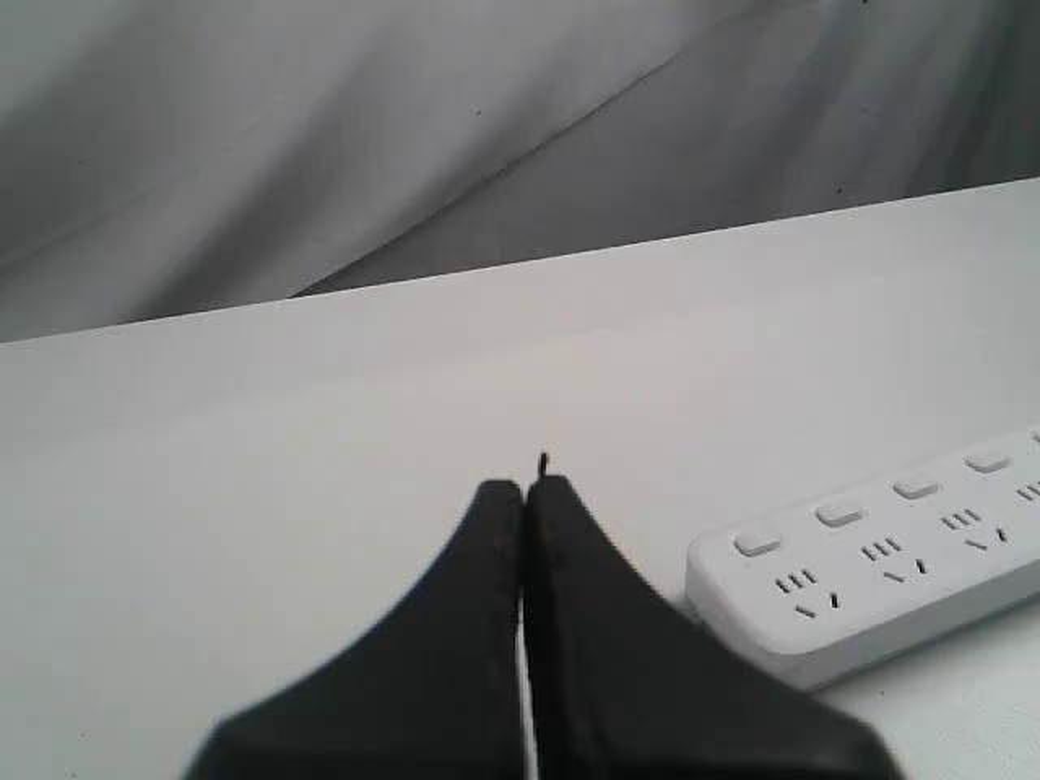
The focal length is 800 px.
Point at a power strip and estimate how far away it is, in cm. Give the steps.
Position in the image: (876, 569)
Edges: (855, 490), (909, 648)
Span in the image = √((909 − 855)² + (648 − 490)²) = 167 px
Physical span ≈ 7.3 cm
Distance = focal length × physical span ÷ span in the image = 800 × 7.3 ÷ 167 = 35.0 cm
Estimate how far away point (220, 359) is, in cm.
59.9
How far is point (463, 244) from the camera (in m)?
1.00
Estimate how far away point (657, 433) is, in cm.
46.9
